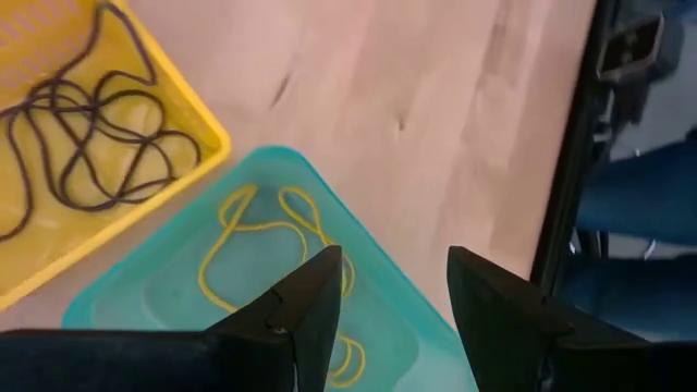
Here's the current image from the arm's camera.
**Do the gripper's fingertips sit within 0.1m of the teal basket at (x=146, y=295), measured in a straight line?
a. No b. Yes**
a.

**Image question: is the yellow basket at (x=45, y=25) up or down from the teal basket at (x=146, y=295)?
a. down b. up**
b.

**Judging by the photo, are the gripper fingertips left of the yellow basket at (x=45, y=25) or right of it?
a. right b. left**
a.

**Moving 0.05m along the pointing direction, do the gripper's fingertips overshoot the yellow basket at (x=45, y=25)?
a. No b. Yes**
a.

